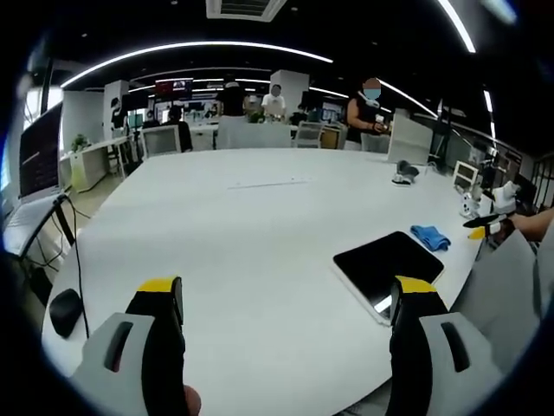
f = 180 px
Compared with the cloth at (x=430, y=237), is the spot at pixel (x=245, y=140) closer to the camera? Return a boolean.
false
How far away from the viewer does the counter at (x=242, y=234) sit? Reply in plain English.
The z-distance from the camera to the counter at (x=242, y=234) is 37.9 cm.
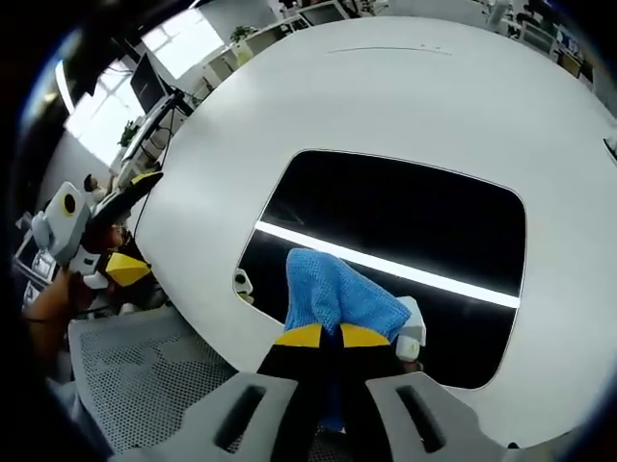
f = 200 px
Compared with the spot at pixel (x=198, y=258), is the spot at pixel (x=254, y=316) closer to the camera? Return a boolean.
true
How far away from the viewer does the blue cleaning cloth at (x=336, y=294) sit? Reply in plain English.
The z-distance from the camera to the blue cleaning cloth at (x=336, y=294) is 11.6 cm.
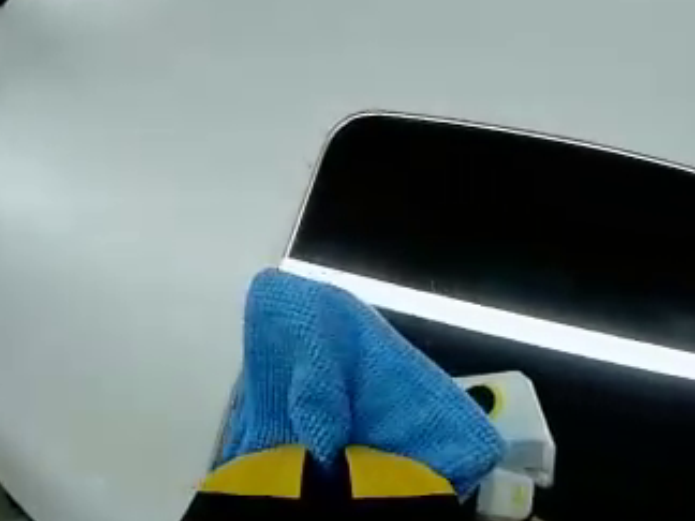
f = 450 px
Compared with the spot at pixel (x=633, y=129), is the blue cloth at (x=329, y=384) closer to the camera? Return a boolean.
true
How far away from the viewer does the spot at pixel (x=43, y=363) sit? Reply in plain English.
The z-distance from the camera to the spot at pixel (x=43, y=363) is 18.5 cm.
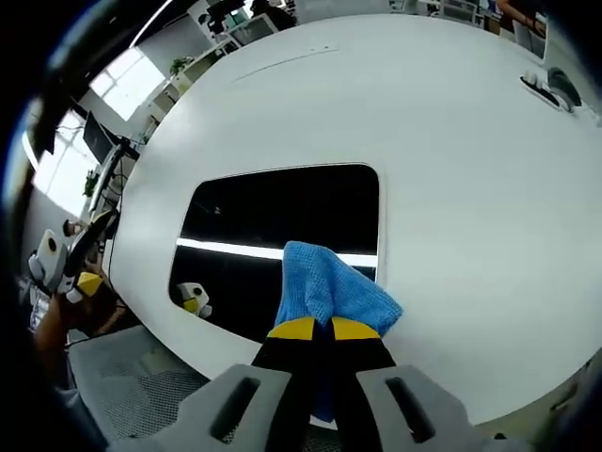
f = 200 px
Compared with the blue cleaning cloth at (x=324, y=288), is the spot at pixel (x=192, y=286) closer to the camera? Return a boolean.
false
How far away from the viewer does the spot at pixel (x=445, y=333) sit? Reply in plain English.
The z-distance from the camera to the spot at pixel (x=445, y=333) is 10.2 cm.
